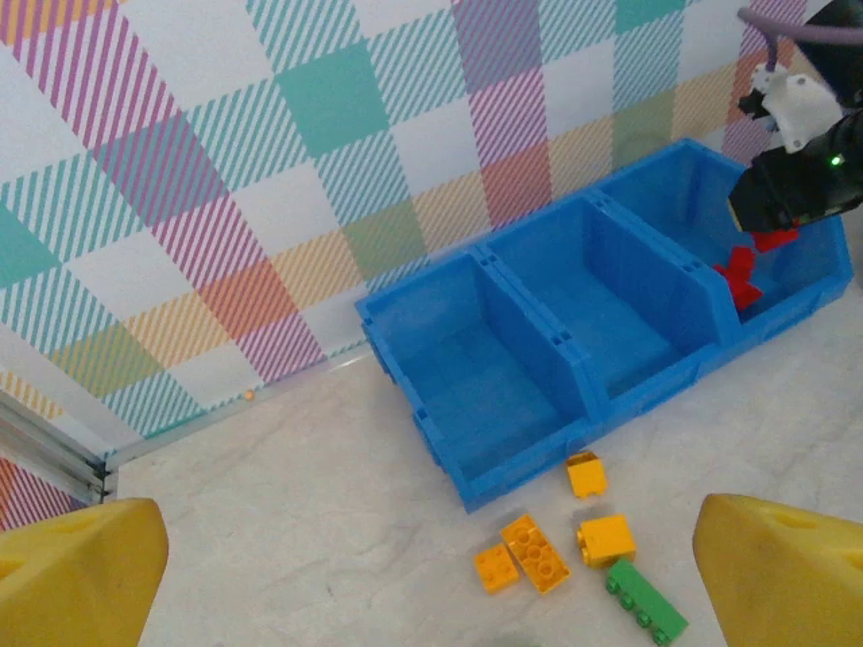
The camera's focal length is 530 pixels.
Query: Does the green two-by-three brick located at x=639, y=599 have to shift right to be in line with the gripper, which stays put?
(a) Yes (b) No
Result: b
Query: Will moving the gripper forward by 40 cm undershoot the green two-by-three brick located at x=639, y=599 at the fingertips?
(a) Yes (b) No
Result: b
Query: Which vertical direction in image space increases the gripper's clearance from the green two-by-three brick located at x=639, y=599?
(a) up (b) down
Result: a
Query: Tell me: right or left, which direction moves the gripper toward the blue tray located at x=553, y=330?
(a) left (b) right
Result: b
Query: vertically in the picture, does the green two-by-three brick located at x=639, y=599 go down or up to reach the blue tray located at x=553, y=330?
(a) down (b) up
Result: b
